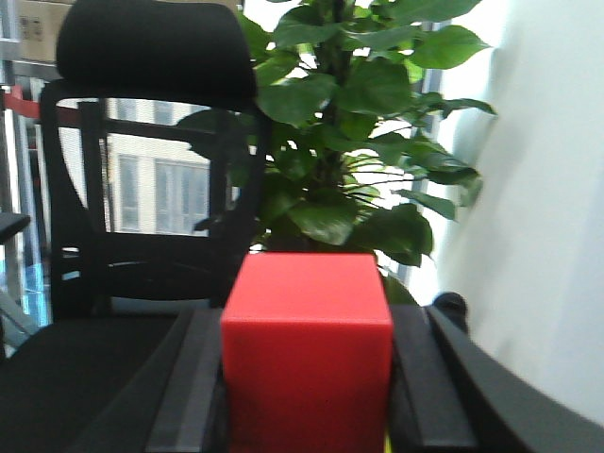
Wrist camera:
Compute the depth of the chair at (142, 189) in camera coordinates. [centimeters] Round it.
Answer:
around 103 cm
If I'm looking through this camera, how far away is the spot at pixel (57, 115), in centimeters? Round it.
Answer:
around 98 cm
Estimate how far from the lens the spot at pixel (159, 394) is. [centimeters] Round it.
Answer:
around 8 cm
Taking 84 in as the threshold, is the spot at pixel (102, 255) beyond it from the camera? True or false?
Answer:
false
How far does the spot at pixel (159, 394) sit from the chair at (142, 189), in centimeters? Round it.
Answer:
around 101 cm
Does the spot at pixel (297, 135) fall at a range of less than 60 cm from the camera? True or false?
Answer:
false
